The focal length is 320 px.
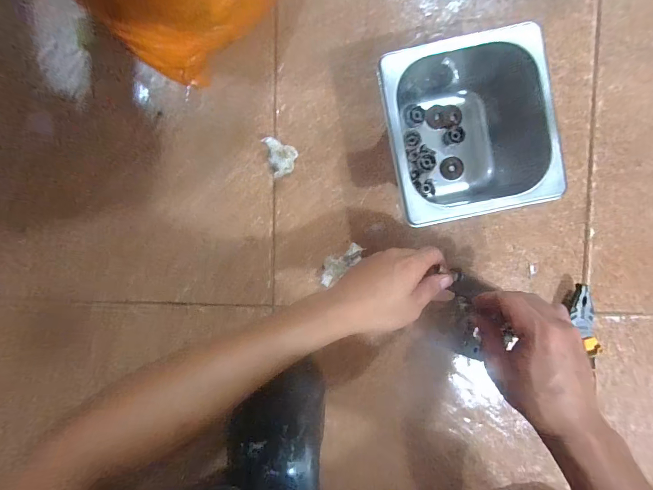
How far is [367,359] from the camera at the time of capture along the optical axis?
435 millimetres

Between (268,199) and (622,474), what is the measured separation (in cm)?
41.1

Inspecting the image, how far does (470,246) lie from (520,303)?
0.15 m

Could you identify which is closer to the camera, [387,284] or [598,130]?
[387,284]

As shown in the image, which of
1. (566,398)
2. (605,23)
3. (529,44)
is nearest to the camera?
(566,398)

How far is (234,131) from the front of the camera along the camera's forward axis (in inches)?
16.33

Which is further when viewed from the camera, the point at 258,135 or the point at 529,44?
the point at 258,135

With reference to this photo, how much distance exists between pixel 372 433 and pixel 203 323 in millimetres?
272

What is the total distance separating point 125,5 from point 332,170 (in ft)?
0.94

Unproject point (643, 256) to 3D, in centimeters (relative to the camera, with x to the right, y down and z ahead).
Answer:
(40.7, 1.5, 41.7)

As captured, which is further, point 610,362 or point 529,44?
point 610,362

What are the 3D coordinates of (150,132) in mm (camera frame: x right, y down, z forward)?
(-225, -144, 417)

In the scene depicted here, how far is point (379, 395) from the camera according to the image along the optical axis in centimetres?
44.1

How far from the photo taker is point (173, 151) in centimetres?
41.9

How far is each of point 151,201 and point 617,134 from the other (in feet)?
1.96

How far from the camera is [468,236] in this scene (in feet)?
1.38

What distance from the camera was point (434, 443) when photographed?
0.43m

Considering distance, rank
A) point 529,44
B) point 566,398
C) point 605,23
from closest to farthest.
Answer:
point 566,398, point 529,44, point 605,23

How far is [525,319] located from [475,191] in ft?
0.61

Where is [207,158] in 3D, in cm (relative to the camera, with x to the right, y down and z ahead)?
(-15.3, -11.2, 41.8)

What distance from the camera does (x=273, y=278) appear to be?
42.7 centimetres

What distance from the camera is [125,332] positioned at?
0.43 metres

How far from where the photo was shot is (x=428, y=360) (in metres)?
0.43
